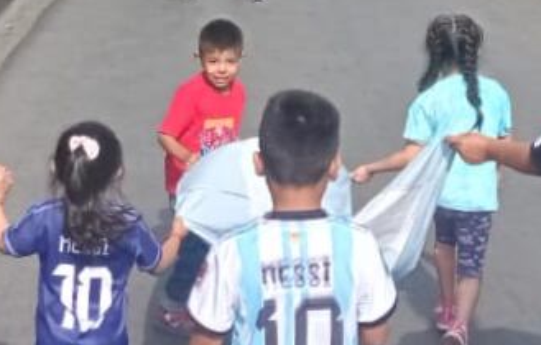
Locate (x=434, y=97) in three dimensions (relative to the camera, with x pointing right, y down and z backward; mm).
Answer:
(525, -239, -5316)

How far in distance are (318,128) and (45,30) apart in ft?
31.3

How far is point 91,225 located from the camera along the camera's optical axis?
13.6 ft

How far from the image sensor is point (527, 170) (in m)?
4.18

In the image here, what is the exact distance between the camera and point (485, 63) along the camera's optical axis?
37.4 feet

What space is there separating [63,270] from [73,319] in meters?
0.13

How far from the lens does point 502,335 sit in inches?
242

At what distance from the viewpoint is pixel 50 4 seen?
46.2 ft

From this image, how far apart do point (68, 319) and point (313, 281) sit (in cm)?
100

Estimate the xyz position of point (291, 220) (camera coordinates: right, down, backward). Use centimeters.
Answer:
(4, 10, -351)

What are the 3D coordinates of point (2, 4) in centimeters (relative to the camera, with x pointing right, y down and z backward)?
(-219, -138, -1365)

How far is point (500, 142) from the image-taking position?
14.2 feet

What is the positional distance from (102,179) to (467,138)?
37.5 inches

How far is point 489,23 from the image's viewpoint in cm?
1327

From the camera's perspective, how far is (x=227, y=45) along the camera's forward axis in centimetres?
567

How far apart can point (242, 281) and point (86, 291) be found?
863 millimetres

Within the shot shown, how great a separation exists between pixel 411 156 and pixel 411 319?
1362mm

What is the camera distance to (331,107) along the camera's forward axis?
144 inches
